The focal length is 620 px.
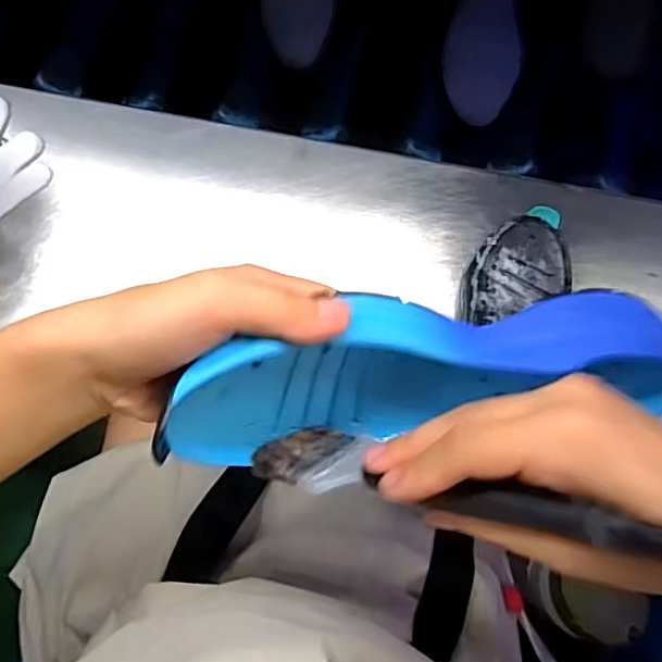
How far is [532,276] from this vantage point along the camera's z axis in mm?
543

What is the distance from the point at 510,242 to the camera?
540mm

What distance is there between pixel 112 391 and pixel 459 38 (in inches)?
20.67

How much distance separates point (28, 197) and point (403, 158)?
34.9cm

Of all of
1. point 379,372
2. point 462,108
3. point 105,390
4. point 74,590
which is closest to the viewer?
point 105,390

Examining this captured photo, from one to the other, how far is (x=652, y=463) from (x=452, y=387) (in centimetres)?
10.0

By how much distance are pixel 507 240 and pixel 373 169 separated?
13.4 cm

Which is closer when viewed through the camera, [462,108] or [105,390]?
[105,390]

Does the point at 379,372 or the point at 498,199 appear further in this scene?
the point at 498,199

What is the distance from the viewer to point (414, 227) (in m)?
0.557

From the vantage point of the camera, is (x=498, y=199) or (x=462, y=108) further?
(x=462, y=108)

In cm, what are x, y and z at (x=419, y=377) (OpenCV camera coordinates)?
(3.9, 2.0, 29.3)

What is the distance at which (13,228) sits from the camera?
1.787 ft

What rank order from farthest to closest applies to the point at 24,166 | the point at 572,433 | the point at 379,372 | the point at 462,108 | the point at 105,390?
the point at 462,108
the point at 24,166
the point at 379,372
the point at 105,390
the point at 572,433

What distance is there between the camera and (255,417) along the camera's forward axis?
0.913 ft

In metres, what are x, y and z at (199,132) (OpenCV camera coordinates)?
(-0.124, -0.188, 0.555)

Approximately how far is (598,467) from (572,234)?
0.416 metres

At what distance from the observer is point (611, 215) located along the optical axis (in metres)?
0.568

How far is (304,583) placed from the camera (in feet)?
1.316

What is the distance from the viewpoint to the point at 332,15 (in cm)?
60.6

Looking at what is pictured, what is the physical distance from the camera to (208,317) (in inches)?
8.45

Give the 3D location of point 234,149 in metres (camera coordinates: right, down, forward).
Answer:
(-0.091, -0.170, 0.554)

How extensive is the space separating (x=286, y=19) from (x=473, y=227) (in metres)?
0.294
